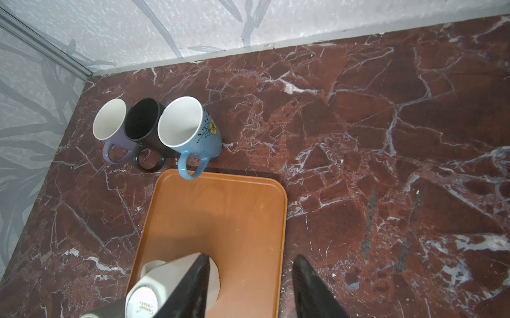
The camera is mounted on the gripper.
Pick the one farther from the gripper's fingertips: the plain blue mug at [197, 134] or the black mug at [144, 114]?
black mug
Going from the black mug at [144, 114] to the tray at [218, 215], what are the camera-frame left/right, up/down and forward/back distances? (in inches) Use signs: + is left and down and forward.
-6.0, 7.0, -1.2
